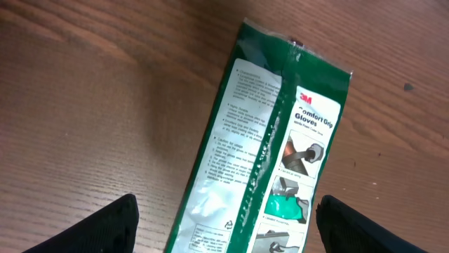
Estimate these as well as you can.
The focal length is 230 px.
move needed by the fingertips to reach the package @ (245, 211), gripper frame Right 1.9 cm; down 9.5 cm; forward 8.8 cm
